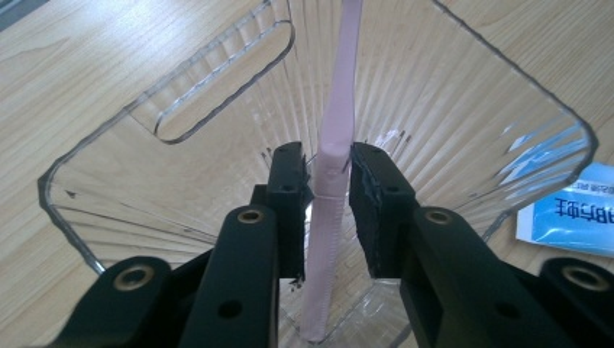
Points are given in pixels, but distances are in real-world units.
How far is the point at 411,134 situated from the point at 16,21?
312 mm

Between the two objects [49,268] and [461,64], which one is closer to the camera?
[49,268]

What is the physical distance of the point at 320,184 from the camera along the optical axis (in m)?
0.10

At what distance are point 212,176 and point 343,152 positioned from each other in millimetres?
121

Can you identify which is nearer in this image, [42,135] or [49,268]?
[49,268]

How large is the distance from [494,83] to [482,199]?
8.1 centimetres

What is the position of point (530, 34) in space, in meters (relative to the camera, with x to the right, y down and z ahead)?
(0.155, -0.097, 0.216)

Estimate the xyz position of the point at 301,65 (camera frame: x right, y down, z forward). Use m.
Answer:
(-0.004, -0.075, 0.217)

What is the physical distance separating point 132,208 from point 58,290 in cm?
5.9

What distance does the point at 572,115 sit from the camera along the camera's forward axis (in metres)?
0.20

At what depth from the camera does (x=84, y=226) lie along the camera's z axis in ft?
0.62

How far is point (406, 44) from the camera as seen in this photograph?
21.8 centimetres

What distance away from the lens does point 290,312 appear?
16.4 cm

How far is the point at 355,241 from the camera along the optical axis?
17.5 cm

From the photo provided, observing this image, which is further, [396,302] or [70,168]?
[70,168]

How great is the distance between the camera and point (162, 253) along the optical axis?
18.1 centimetres

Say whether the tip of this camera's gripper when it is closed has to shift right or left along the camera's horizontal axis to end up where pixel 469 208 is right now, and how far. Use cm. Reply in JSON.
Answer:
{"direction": "right", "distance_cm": 8.4}

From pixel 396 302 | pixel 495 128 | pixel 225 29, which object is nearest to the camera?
pixel 396 302

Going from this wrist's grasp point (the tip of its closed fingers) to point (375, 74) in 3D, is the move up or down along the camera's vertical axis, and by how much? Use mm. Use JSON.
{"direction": "up", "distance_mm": 69}

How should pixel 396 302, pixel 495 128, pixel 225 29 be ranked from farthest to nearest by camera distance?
pixel 225 29, pixel 495 128, pixel 396 302

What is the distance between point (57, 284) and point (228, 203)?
0.11m

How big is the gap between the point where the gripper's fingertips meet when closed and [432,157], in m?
0.10

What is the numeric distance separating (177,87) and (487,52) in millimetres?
214

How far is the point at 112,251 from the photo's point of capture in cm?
18.2

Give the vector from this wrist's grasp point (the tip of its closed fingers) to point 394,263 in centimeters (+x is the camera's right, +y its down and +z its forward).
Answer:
(1.3, 2.2, -2.8)

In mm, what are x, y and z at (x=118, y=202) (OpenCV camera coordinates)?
(-116, 17, 192)

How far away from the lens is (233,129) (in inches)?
8.05
